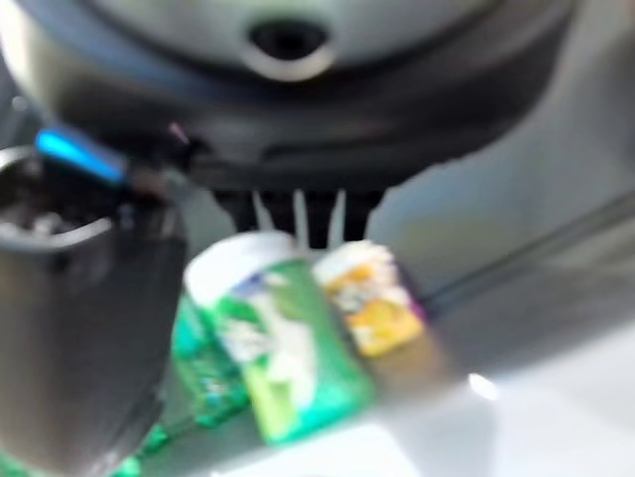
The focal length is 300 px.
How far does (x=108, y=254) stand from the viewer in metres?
0.06

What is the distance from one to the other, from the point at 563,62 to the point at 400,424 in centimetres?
27.3

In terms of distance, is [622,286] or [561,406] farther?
[622,286]

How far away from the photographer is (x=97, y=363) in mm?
61

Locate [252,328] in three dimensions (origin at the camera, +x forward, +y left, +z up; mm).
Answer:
(117, 25, -31)

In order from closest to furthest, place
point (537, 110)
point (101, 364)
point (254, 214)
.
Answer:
point (101, 364), point (254, 214), point (537, 110)

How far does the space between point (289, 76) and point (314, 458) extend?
107 millimetres

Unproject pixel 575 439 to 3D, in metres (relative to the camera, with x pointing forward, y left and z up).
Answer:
(0.063, -0.056, -0.041)

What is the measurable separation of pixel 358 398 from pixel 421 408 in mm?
33

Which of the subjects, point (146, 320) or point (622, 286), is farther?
point (622, 286)

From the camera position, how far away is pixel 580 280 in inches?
5.31

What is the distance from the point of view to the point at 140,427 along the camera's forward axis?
81 millimetres

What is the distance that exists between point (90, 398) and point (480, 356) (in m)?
0.11

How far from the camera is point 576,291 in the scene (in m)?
0.12

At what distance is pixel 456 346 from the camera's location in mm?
130

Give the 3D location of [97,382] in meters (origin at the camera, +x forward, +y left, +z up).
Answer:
(0.063, 0.046, -0.028)

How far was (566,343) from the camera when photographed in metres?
0.08

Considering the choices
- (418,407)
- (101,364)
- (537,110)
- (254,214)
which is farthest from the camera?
(537,110)

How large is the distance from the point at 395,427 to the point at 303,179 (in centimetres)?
7.6

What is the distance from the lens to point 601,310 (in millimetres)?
88

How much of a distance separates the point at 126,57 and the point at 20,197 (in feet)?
0.12

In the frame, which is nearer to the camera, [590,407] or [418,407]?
[590,407]

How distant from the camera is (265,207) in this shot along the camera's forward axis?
0.11m
